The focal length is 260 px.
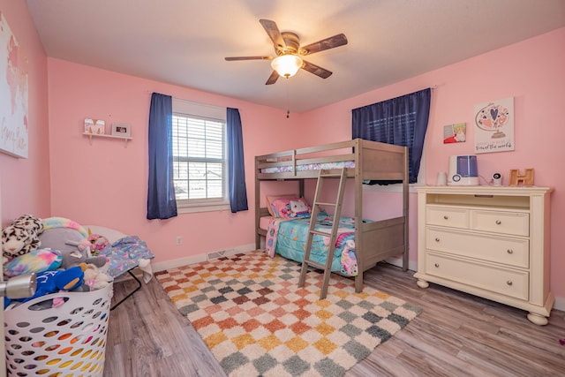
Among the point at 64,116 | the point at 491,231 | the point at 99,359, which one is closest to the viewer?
the point at 99,359

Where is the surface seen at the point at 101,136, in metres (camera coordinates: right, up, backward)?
(-1.97, 0.57, -2.81)

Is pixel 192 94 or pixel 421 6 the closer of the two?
pixel 421 6

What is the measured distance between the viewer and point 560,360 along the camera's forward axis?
5.23ft

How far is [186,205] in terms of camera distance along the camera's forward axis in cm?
343

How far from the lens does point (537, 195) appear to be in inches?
77.9

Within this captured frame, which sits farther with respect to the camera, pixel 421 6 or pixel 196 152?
pixel 196 152

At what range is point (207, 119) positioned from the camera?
142 inches

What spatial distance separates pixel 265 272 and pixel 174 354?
1.48 meters

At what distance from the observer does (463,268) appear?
93.1 inches

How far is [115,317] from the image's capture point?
2104 millimetres

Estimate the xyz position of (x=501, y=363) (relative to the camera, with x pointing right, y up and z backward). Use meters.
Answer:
(1.35, -1.07, -1.58)

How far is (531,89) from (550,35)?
436mm

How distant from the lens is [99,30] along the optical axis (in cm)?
212

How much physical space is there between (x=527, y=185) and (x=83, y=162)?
4307 millimetres

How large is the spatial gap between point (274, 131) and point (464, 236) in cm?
298

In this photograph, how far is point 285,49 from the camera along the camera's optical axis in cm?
203

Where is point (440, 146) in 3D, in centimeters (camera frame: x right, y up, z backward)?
(179, 48, -290)

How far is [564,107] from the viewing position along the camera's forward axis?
2156 mm

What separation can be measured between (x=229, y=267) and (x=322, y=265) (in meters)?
1.27

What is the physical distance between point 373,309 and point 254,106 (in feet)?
10.5

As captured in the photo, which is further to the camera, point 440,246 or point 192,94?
point 192,94

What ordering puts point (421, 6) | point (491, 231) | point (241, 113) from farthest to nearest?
1. point (241, 113)
2. point (491, 231)
3. point (421, 6)
